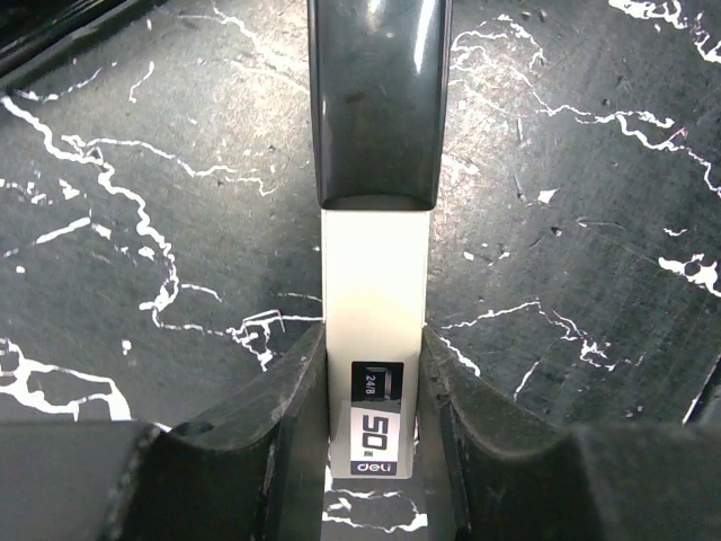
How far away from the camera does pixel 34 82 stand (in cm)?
14.8

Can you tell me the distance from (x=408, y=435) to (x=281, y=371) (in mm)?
45

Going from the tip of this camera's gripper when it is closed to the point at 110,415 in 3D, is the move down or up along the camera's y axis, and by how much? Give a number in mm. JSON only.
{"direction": "down", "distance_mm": 30}

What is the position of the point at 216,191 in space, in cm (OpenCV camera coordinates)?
(-4.6, -2.5, 15.8)

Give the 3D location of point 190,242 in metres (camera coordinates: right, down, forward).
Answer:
(-0.055, -0.009, 0.160)

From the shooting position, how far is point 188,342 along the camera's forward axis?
16.5 cm

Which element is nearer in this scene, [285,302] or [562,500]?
[562,500]

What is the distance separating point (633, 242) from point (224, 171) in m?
0.147

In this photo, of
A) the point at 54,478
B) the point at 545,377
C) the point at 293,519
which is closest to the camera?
the point at 54,478

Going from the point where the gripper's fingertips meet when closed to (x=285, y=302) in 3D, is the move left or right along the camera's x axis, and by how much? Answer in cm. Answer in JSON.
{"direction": "left", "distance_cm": 2.9}

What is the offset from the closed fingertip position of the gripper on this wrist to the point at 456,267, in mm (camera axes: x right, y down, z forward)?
(30, -20, 21)

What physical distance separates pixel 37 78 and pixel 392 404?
14.1 cm

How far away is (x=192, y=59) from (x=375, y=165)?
86 mm

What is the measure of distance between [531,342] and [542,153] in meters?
0.068

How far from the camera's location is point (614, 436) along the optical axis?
0.106 ft

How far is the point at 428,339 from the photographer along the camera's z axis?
4.86 inches

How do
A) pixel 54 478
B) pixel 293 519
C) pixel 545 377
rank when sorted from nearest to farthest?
pixel 54 478
pixel 293 519
pixel 545 377

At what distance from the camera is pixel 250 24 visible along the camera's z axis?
0.151 m

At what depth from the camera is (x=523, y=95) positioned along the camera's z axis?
16.3 cm

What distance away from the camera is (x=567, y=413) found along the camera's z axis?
0.184 meters

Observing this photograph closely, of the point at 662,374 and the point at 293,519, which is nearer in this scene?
the point at 293,519

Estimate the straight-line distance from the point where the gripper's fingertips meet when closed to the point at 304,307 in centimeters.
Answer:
3.0

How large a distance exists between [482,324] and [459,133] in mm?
67

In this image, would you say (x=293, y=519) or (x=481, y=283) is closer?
(x=293, y=519)

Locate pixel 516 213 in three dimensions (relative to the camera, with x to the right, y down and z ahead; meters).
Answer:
(0.055, -0.020, 0.169)

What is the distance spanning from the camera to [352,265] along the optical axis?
11.0cm

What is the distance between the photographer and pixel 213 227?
160 millimetres
